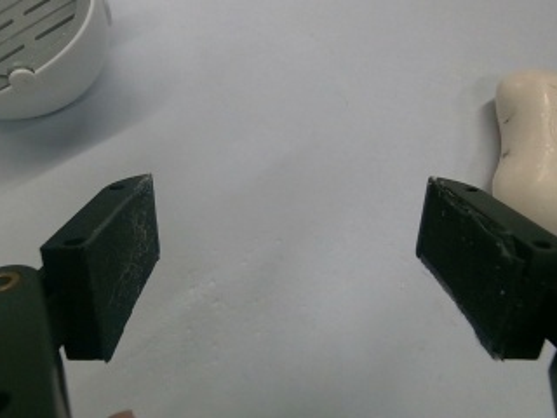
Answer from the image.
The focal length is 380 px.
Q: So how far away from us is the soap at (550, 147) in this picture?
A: 18.8 centimeters
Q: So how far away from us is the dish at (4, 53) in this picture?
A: 16.6 centimeters
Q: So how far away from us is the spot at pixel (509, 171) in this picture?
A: 19.1 centimeters
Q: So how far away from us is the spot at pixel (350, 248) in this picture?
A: 18.5 centimeters
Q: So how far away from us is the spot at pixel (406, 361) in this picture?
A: 17.0 centimeters
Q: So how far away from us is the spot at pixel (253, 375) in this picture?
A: 15.8 centimeters
